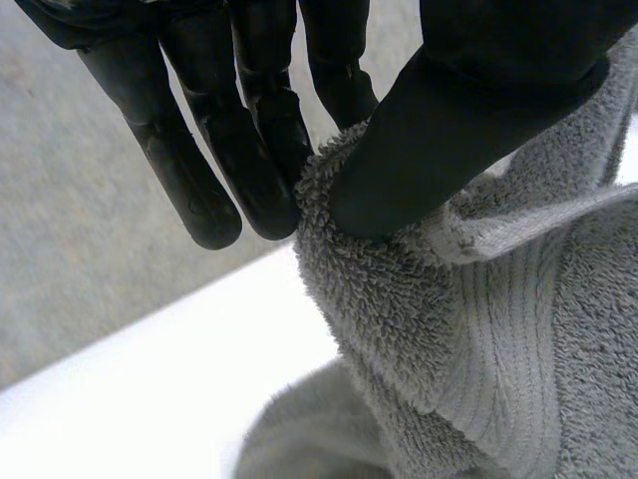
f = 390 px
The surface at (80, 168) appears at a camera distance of 594mm.
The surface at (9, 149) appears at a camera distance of 554mm.
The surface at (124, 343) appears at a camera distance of 603mm.
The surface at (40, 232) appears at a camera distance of 590mm.
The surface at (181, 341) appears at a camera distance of 540mm.
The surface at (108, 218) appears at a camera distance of 623mm.
